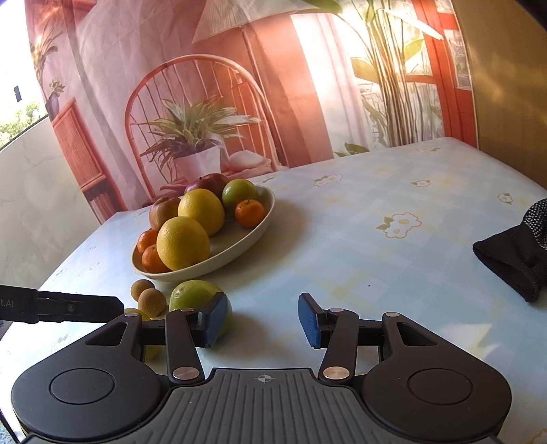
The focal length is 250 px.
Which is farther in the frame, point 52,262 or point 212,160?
point 52,262

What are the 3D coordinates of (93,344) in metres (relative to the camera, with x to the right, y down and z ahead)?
(-0.054, 0.034, 0.063)

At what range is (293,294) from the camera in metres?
0.196

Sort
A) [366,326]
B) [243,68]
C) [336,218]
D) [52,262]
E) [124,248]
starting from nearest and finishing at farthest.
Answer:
[366,326] → [336,218] → [124,248] → [243,68] → [52,262]

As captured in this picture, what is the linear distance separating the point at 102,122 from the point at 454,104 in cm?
92.6

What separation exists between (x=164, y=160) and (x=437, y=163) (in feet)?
2.056

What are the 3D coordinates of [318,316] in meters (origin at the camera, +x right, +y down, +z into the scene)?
(0.023, 0.032, 0.101)

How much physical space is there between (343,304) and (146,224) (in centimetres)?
41.5

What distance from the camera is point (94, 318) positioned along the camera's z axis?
0.132m

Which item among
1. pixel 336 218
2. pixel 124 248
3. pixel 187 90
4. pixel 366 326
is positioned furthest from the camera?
pixel 187 90

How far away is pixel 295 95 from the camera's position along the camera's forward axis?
487mm

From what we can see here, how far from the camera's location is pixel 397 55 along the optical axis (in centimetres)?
37.5

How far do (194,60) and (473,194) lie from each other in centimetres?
58.2

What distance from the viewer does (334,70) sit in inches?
17.23

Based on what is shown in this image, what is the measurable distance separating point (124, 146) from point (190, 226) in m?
0.566

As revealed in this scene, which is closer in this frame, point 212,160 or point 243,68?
point 243,68

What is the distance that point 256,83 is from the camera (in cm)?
48.0

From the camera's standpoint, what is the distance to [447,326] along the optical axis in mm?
121

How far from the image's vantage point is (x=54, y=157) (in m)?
0.776

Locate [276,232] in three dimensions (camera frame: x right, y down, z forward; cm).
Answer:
(1.6, -0.7, 28.5)

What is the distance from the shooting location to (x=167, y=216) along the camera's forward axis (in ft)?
1.021

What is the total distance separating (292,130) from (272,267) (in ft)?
1.341
